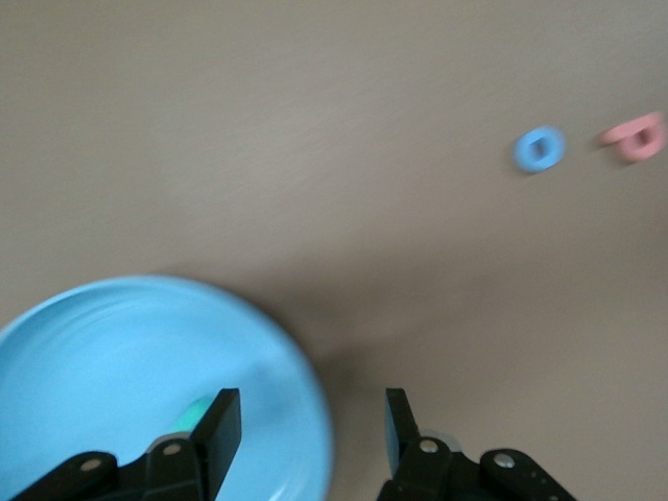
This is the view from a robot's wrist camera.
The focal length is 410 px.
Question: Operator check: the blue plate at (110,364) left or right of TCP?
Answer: Left

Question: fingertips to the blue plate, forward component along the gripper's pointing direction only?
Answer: ~6.5 cm

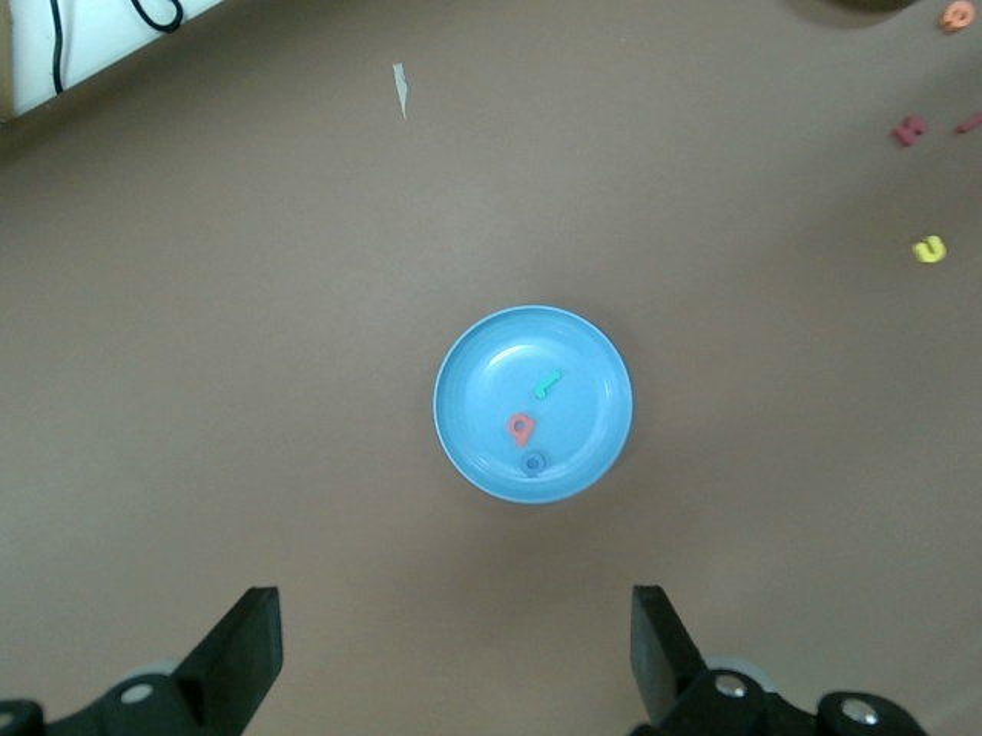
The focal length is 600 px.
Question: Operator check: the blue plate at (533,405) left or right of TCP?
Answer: Right

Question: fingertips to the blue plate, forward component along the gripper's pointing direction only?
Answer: ~44.4 cm

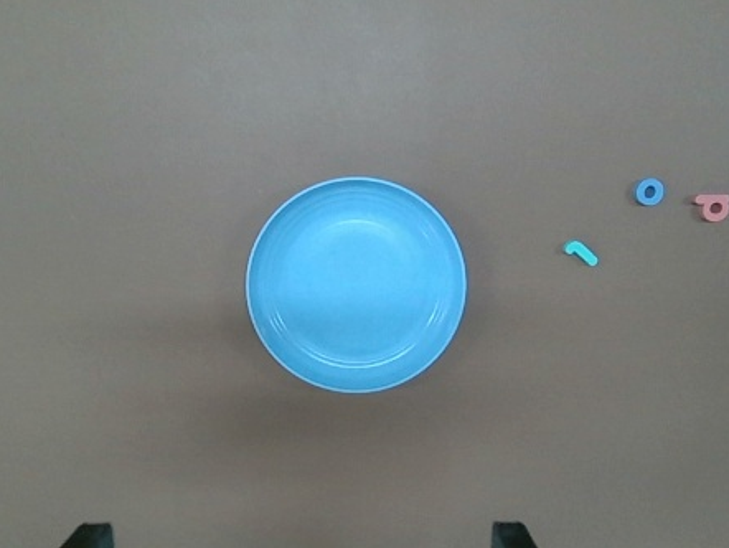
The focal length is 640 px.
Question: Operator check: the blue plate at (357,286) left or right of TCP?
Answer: Right

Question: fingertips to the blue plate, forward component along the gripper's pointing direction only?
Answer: ~43.2 cm

